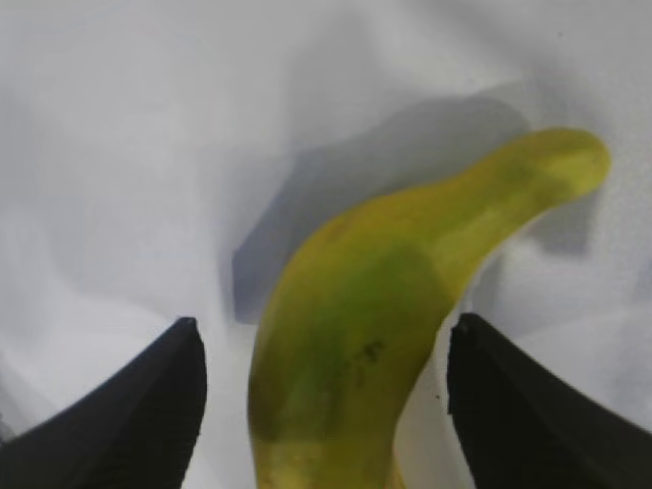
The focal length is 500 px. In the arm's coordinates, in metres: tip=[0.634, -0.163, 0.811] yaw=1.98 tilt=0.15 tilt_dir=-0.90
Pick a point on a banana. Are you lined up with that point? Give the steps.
Banana: at (363, 297)
Spot straight below the gripper: (323, 330)
Offset right in the image ≈ 0.010 m
Offset up in the image ≈ 0.022 m
Image right, in the arm's axes = (cos(yaw), sin(yaw)) = (cos(1.98), sin(1.98)) = (-0.398, 0.917)
Image up, in the arm's axes = (-sin(yaw), cos(yaw)) = (-0.917, -0.398)
Move = offset right · image right + offset up · image up = 0.010 · (-0.398, 0.917) + 0.022 · (-0.917, -0.398) = (-0.024, 0.000) m
New position = tip + move = (0.634, -0.163) + (-0.024, 0.000) = (0.610, -0.163) m
Distance to move = √((-0.024)² + 0.000²) = 0.024 m
Lined up (within 0.02 m)? 0.024 ≥ 0.02, so no
